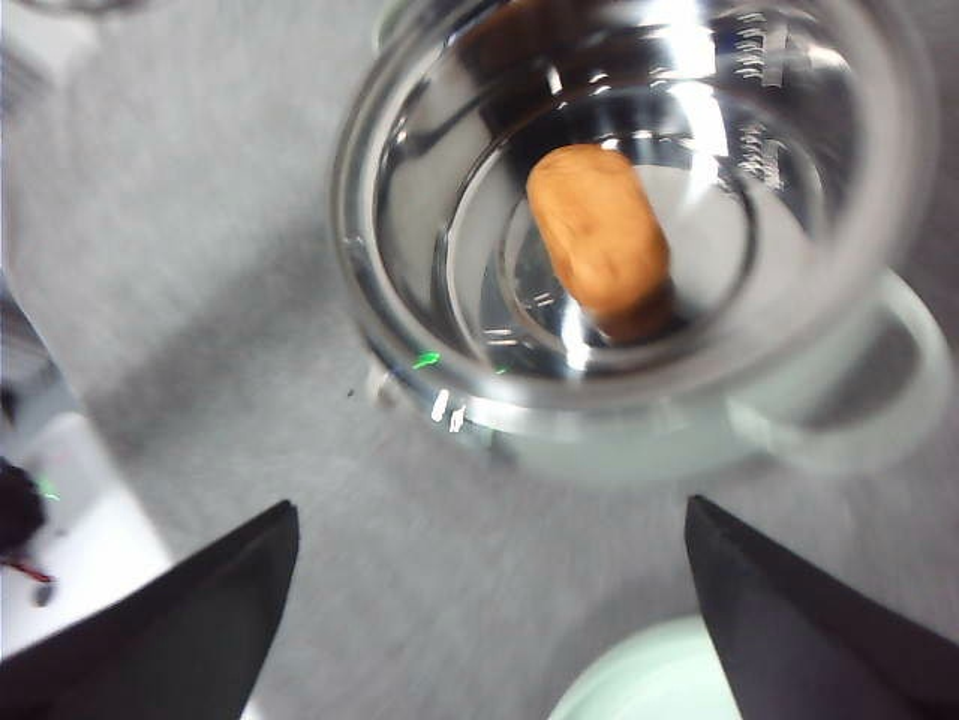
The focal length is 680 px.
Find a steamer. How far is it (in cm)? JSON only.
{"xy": [435, 285], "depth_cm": 33.1}
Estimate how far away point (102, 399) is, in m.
0.490
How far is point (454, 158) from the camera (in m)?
0.333
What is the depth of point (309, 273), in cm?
46.9
